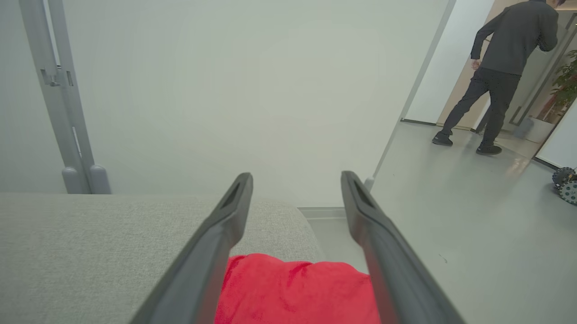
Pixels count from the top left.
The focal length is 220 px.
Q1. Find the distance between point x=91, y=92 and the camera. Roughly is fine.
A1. 55 cm

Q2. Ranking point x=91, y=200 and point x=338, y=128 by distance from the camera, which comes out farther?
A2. point x=338, y=128

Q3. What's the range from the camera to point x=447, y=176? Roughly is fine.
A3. 200 cm

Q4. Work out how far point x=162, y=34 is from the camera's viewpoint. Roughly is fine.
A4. 53 cm

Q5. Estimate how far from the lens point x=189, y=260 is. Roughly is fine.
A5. 7 cm

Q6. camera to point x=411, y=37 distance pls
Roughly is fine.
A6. 69 cm

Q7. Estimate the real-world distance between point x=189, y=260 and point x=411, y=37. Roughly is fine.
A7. 86 cm

